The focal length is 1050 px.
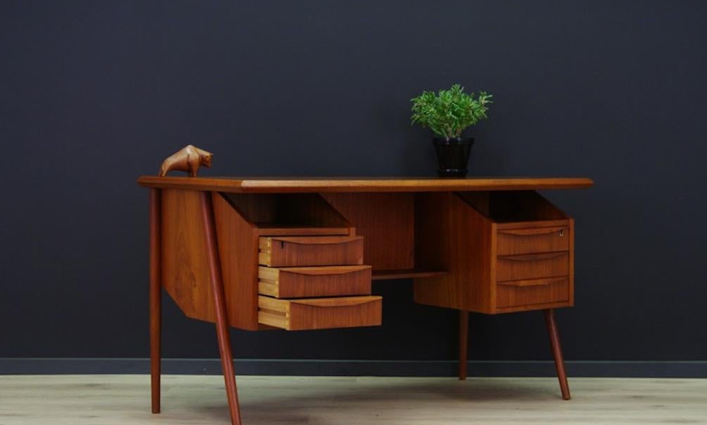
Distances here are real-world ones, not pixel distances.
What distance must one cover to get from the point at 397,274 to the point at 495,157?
685mm

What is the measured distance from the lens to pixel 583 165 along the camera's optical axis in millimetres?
3440

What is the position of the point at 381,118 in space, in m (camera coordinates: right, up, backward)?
(0.09, 0.31, -3.44)

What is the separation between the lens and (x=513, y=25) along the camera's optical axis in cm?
344

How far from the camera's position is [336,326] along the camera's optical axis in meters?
2.55

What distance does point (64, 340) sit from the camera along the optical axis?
3455 millimetres

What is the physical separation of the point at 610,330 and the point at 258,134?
132 cm

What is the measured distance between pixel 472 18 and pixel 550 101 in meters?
0.37

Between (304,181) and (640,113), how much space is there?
140 centimetres

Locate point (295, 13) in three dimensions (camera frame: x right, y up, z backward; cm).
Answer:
(-19, 64, -344)

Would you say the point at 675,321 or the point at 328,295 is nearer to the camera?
the point at 328,295

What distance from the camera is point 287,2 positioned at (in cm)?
344

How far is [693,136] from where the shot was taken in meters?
3.44

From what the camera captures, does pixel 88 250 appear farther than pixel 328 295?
Yes

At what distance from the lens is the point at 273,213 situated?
2934 millimetres

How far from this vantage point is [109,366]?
3432 millimetres

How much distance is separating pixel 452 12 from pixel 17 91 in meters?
1.44

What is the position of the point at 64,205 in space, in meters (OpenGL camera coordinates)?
(-0.95, 0.02, -3.45)

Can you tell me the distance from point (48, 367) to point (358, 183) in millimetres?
1435

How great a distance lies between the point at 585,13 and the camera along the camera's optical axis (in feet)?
11.3

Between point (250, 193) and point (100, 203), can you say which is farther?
point (100, 203)
